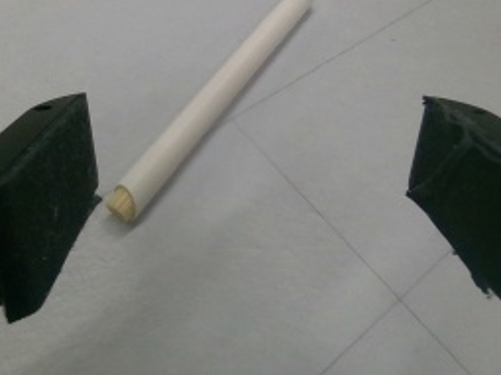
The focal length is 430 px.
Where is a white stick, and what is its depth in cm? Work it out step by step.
Pixel: (213, 103)
Opposite edges: (199, 90), (225, 111)
Apparent size = √((225 - 199)² + (111 - 90)²) = 33 px
True size ≈ 1.3 cm
Depth = focal length · true size / apparent size = 430 · 1.3 / 33 = 16.9 cm
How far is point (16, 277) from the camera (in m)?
0.08
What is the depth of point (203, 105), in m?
0.17
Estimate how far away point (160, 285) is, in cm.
14.0
